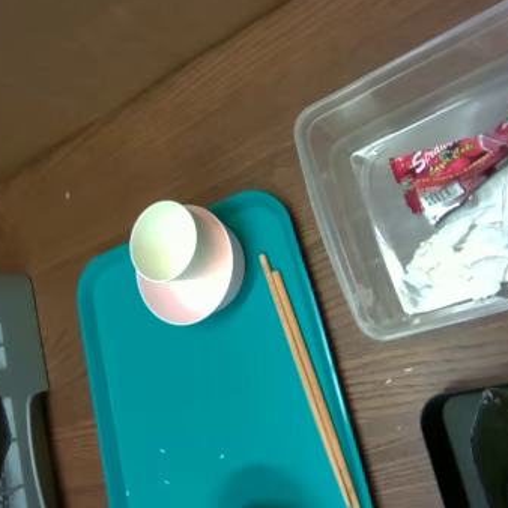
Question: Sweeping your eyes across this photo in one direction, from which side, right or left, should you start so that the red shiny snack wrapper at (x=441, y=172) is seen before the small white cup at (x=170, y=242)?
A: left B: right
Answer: B

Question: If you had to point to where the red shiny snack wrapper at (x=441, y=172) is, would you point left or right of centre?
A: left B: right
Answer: B

